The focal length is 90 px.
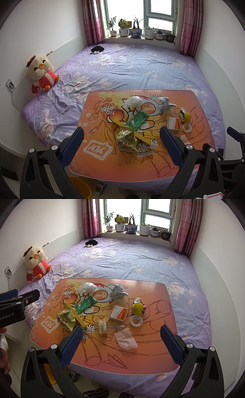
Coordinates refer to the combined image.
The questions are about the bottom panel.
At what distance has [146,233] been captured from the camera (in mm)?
1350

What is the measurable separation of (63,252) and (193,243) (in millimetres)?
2188

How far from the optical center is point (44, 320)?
0.286m

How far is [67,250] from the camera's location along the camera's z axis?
4.288ft

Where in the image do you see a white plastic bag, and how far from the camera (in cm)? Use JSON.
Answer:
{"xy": [86, 288], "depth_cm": 36.0}

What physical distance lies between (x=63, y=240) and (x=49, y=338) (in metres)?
1.680

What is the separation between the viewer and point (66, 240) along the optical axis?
1.222 m

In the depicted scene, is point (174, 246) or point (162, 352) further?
point (174, 246)

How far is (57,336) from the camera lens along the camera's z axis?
255mm

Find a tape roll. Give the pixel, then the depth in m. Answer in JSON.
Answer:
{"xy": [136, 320], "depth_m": 0.303}

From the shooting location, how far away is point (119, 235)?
150.6cm

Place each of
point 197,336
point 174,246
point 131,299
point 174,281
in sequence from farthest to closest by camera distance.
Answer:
point 174,246
point 174,281
point 197,336
point 131,299

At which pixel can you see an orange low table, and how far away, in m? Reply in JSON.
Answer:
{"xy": [153, 361], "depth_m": 0.215}

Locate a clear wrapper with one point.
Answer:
(125, 338)

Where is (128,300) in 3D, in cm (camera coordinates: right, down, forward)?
(2.2, 0.2, 36.0)

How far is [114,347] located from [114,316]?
0.098m

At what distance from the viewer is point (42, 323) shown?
278 mm

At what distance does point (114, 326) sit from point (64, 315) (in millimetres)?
172

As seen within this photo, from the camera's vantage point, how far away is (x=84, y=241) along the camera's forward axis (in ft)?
4.973

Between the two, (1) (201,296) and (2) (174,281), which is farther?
(2) (174,281)

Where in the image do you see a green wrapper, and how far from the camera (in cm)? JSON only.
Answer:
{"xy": [85, 304], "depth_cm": 33.6}

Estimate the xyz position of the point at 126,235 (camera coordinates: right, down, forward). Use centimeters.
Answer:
(6.7, -121.4, 147.6)

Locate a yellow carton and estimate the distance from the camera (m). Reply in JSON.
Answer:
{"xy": [138, 307], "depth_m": 0.300}
